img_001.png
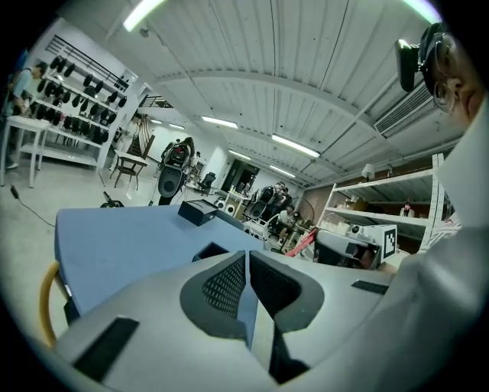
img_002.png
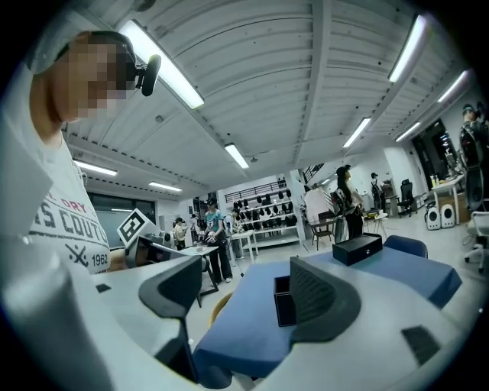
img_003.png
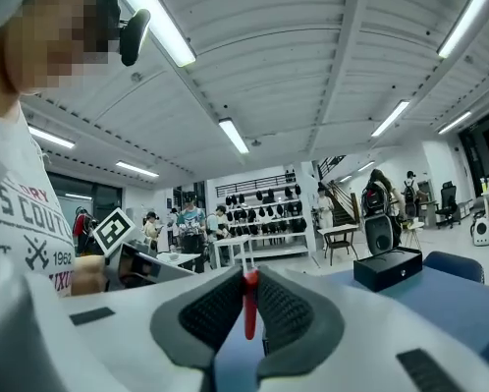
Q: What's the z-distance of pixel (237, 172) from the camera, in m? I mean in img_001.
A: 4.77 m.
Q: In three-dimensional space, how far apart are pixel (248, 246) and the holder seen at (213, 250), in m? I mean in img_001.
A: 0.38 m.
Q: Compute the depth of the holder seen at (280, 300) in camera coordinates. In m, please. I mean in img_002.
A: 0.21 m.
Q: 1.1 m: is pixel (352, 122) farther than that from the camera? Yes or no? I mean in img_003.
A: Yes.
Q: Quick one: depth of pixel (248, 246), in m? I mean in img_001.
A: 0.61 m.
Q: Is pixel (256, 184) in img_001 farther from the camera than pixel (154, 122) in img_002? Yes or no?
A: Yes.
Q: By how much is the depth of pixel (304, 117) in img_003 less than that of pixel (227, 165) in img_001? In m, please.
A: 2.21 m.
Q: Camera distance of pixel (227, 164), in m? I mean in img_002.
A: 3.42 m.
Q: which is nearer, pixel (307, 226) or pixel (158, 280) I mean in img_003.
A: Pixel (158, 280).
